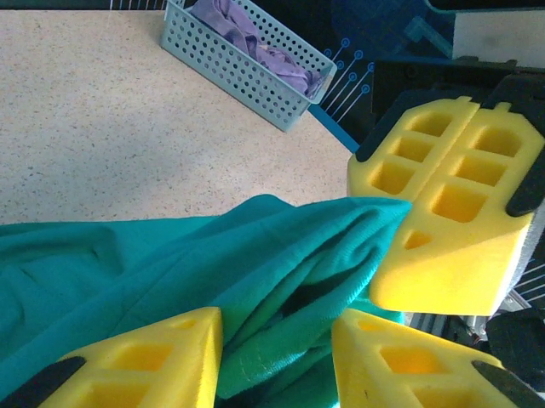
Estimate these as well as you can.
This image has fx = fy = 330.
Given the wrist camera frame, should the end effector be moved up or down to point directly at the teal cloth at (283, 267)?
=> up
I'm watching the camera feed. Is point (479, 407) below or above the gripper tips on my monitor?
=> below
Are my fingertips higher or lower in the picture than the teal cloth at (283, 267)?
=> lower
